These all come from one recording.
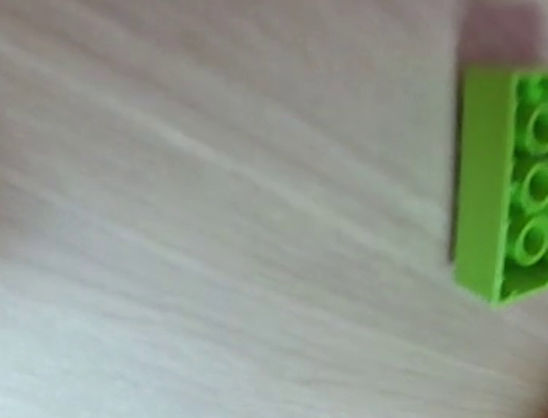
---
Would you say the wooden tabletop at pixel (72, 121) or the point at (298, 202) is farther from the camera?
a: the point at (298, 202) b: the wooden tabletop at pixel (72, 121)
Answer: a: the point at (298, 202)
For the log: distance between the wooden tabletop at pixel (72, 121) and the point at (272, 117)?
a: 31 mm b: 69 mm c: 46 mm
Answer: c: 46 mm
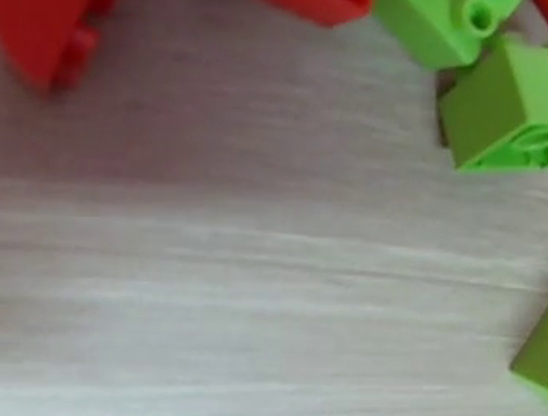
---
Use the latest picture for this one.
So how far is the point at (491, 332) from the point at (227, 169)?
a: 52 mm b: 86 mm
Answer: b: 86 mm
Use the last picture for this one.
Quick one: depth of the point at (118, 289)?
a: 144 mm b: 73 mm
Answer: a: 144 mm
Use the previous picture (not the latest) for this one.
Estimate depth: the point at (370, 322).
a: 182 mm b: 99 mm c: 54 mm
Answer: a: 182 mm
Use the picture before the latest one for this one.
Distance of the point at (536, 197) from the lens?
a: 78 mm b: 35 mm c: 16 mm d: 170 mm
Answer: d: 170 mm
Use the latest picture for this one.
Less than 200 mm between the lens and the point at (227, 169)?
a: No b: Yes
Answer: b: Yes
